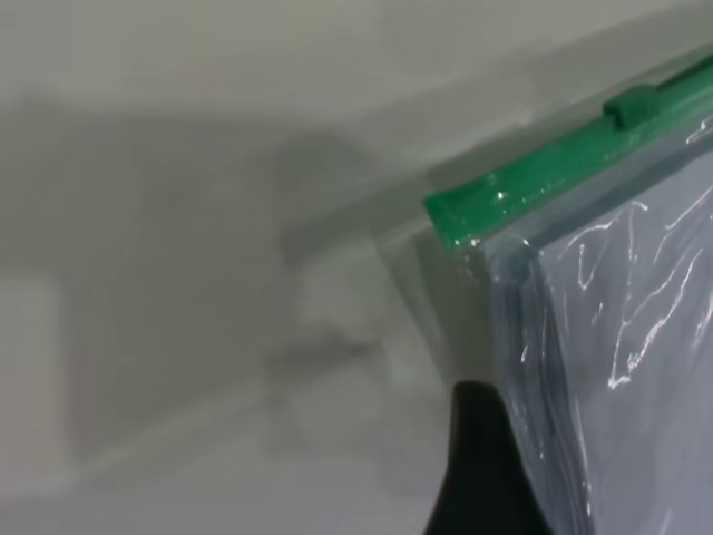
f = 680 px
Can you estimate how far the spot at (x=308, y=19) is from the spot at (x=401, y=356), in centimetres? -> about 7.5 centimeters
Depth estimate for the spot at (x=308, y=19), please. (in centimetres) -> about 14.2 centimeters
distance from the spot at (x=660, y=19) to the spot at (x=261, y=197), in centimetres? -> about 11.6 centimeters
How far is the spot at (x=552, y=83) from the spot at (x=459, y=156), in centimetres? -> about 3.1 centimeters
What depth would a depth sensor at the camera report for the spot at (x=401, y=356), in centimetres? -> about 15.5 centimeters
